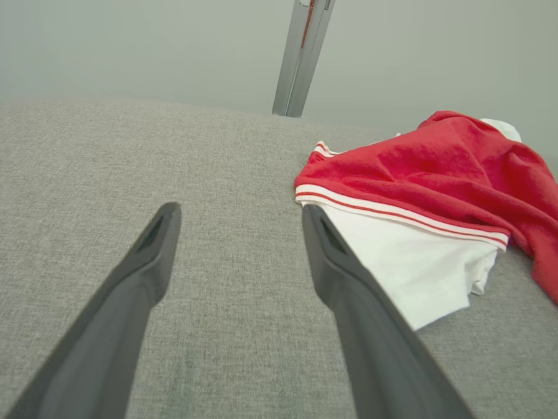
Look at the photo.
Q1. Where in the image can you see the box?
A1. I can't tell, because I don't see any box.

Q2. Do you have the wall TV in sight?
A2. no

